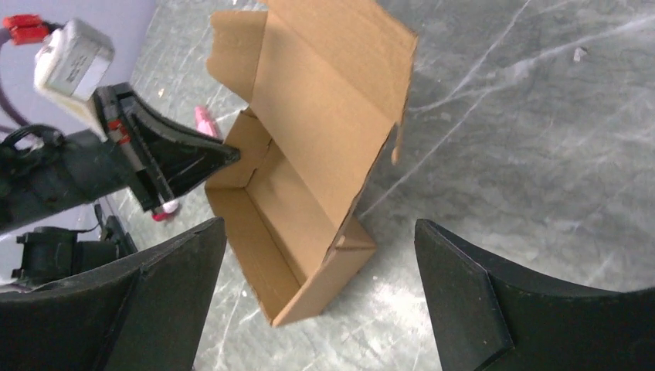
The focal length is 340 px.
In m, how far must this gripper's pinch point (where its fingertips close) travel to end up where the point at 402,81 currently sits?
0.076

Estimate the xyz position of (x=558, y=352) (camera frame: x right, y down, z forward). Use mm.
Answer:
(39, 29, 57)

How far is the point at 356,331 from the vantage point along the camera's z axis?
272 mm

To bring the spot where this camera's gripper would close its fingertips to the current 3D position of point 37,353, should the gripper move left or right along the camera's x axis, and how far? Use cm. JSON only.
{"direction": "left", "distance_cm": 4.4}

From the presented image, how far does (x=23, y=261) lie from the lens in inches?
18.39

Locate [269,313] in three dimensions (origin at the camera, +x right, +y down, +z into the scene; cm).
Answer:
(-5.3, 10.8, 27.9)

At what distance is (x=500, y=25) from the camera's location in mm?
233

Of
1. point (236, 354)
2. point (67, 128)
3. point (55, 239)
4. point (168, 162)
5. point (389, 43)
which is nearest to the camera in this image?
point (389, 43)

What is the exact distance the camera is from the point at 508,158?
0.716 ft

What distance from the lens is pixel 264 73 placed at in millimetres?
283

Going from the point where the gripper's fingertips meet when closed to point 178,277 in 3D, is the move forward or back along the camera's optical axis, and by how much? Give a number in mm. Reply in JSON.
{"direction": "back", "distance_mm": 48}

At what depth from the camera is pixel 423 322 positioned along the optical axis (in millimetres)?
239

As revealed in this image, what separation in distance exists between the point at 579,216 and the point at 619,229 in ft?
0.059

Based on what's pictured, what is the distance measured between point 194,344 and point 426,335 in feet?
0.578

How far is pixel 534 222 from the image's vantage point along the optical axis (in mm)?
204

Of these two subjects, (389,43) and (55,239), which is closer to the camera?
(389,43)

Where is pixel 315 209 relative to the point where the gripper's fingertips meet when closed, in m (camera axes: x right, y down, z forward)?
(-0.011, 0.006, 0.169)

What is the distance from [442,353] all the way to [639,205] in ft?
0.483

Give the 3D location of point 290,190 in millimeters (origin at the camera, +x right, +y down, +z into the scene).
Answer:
(-45, 7, 345)

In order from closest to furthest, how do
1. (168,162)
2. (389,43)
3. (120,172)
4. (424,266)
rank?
1. (424,266)
2. (389,43)
3. (120,172)
4. (168,162)

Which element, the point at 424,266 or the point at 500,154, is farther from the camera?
the point at 500,154

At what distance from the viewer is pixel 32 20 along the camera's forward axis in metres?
0.219

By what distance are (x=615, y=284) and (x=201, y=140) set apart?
1.072 ft

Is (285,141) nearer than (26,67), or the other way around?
(285,141)

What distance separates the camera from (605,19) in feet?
0.641

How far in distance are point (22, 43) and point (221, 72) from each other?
0.126 m

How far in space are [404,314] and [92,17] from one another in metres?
0.775
